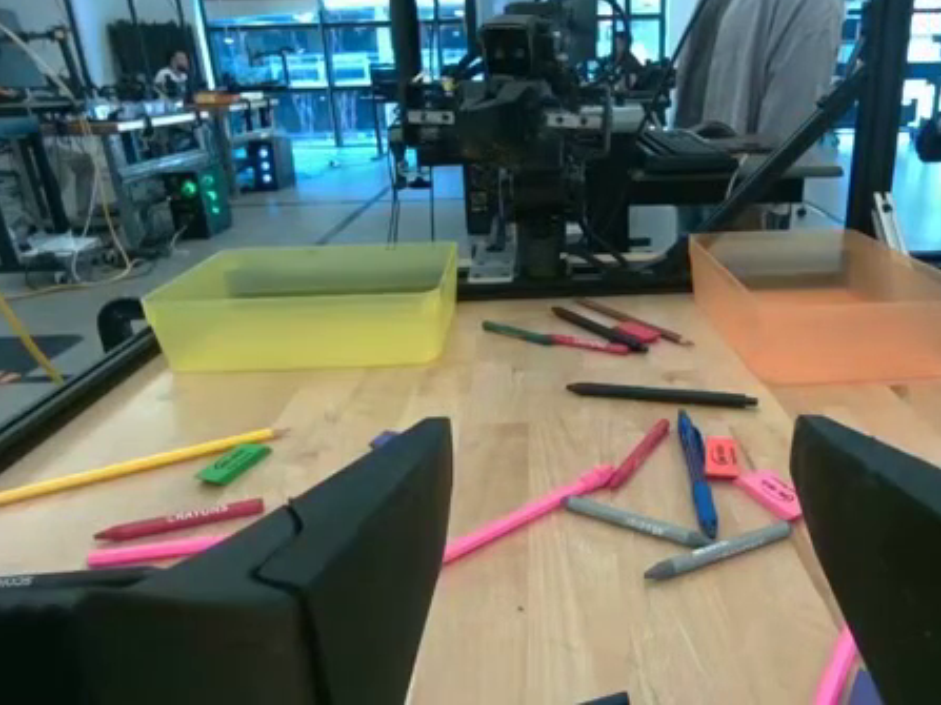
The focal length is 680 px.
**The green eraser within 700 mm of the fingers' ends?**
Yep.

